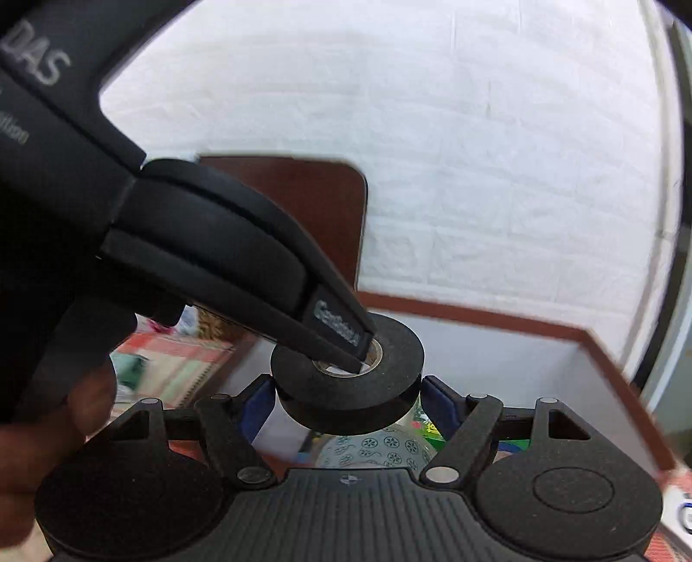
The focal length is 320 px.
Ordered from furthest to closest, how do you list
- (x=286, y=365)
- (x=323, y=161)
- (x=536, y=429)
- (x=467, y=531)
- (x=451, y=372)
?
(x=323, y=161) > (x=451, y=372) > (x=286, y=365) > (x=536, y=429) > (x=467, y=531)

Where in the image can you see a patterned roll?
(376,449)

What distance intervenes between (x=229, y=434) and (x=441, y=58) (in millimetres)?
416

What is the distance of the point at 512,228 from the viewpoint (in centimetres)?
36.6

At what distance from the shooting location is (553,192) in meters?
0.344

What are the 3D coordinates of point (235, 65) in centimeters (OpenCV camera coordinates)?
(-14.3, -29.1, 29.5)

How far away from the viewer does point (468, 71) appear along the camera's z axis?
0.964 ft

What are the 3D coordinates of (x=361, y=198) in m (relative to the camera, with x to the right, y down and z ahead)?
(0.011, -0.112, 0.333)

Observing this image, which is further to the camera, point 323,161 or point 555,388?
point 323,161

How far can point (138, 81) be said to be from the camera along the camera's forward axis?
29.4cm

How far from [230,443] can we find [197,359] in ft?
1.001

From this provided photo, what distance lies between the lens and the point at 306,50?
0.957 feet

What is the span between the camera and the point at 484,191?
346 mm

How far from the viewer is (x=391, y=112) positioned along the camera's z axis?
30.6 centimetres

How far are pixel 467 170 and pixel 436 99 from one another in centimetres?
9.2

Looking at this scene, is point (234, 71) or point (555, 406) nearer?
point (555, 406)

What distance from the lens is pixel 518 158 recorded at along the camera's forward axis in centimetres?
33.4

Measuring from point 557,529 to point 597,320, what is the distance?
0.495 metres
